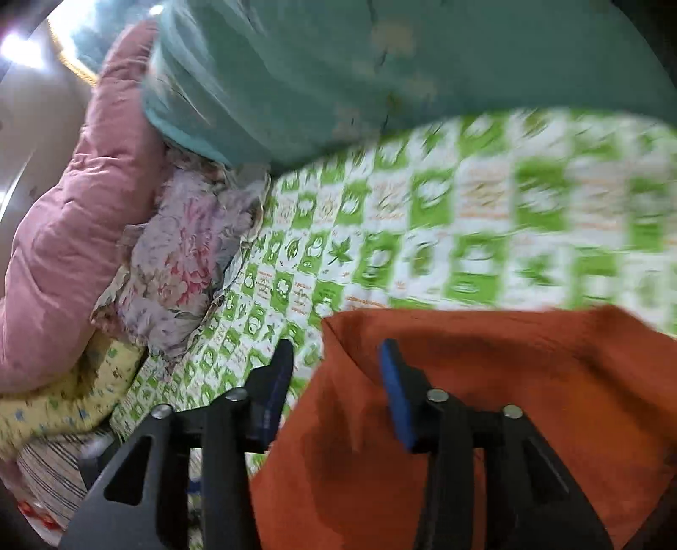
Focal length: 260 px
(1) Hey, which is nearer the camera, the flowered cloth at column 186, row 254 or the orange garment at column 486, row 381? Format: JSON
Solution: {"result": "orange garment"}
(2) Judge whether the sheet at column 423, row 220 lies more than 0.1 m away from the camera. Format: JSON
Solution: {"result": true}
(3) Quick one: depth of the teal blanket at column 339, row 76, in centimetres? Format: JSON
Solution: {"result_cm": 16.1}
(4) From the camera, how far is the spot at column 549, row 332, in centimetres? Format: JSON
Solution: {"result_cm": 8.6}
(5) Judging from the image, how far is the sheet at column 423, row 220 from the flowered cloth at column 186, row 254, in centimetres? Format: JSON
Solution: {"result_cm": 37.8}
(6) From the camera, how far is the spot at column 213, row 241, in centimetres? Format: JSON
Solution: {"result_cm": 38.6}
